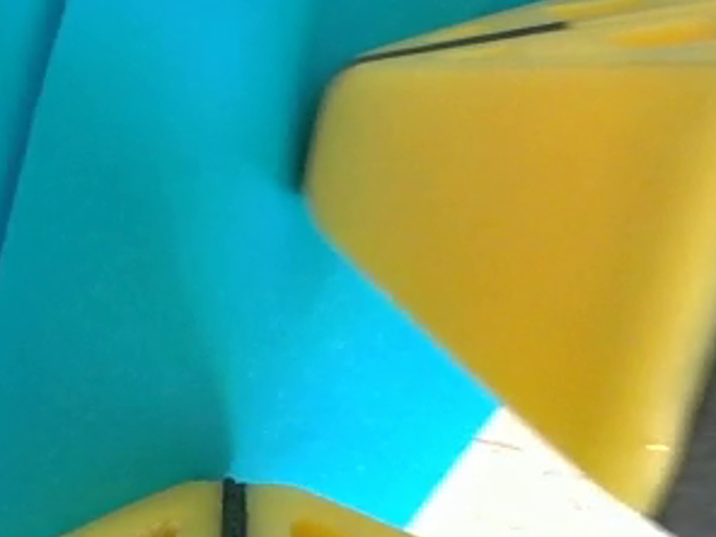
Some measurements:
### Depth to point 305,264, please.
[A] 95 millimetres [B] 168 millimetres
[A] 95 millimetres

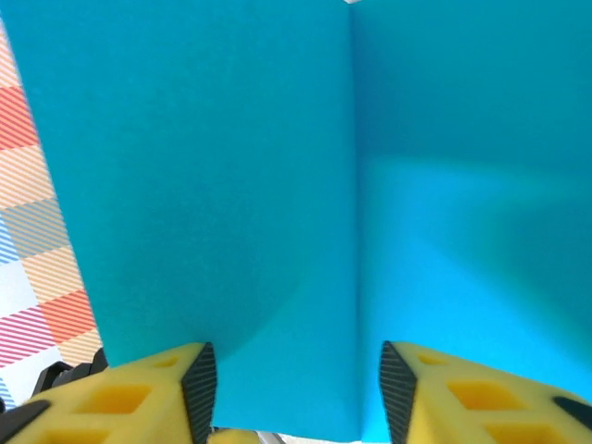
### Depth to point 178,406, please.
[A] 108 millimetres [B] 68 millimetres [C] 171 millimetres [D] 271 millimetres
[B] 68 millimetres

